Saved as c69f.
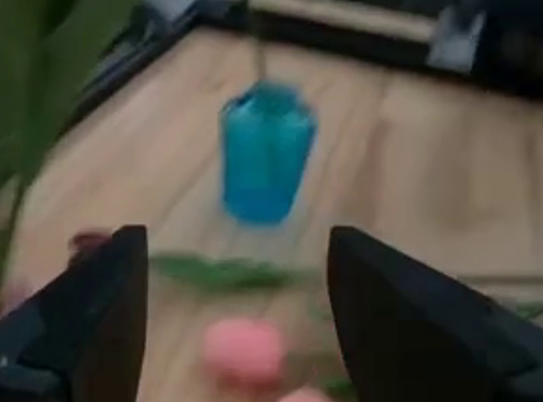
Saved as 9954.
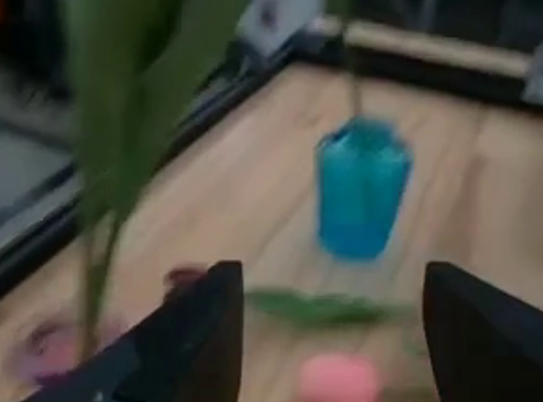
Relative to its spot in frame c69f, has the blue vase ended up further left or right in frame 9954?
right
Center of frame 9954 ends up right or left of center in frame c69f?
left
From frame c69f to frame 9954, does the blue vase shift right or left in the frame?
right
